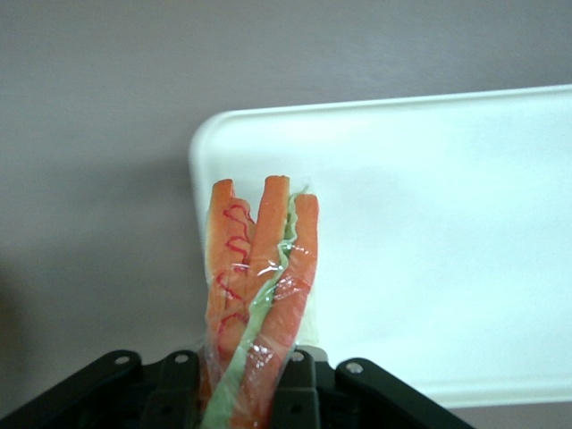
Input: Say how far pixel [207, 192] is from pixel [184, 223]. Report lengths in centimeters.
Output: 3.3 cm
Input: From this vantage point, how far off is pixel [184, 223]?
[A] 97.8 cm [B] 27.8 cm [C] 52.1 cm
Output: [B] 27.8 cm
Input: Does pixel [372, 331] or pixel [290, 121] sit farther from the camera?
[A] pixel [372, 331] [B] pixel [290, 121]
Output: [A] pixel [372, 331]
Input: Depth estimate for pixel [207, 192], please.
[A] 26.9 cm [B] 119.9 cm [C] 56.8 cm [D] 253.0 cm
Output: [A] 26.9 cm
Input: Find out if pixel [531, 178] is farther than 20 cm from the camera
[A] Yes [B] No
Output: [A] Yes
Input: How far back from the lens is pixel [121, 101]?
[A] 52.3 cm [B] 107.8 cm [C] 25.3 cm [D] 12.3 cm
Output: [C] 25.3 cm
